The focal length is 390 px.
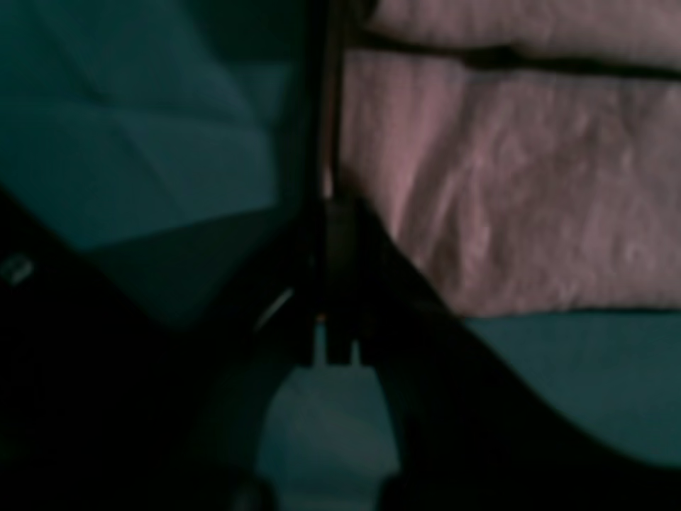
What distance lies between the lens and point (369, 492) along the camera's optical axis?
141mm

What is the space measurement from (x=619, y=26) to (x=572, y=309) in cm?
9.9

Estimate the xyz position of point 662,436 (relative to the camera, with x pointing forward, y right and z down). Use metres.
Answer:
(0.184, 0.155, 0.087)

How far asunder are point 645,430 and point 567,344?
75mm

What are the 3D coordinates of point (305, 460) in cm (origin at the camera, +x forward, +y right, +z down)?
(13.1, -1.2, 7.0)

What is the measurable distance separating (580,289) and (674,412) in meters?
0.10

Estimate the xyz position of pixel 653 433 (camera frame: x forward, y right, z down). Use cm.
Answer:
(18.1, 14.8, 8.5)

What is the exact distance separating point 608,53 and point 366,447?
0.16 meters

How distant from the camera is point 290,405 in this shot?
125mm

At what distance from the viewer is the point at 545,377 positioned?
15.3 cm

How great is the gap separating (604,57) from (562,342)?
10.3cm

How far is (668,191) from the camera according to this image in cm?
15.1

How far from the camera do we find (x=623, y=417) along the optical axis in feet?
0.56

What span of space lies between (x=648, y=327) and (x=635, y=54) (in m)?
0.11

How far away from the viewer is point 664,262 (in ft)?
0.51

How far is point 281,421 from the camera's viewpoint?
0.411 ft

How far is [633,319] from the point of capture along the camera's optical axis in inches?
6.28

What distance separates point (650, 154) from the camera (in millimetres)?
145
